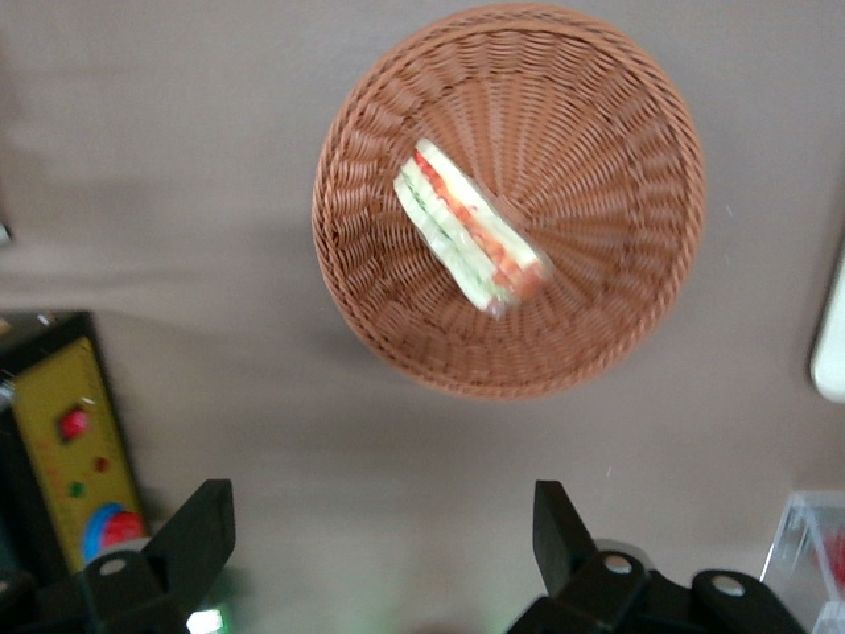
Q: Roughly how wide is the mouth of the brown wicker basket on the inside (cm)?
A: 27.2
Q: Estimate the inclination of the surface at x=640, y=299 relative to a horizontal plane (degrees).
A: 53
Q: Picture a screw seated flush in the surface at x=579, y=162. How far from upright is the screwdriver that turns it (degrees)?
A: 4
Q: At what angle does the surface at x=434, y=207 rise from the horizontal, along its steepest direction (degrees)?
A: 53
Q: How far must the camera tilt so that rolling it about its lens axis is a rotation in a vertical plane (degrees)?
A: 70
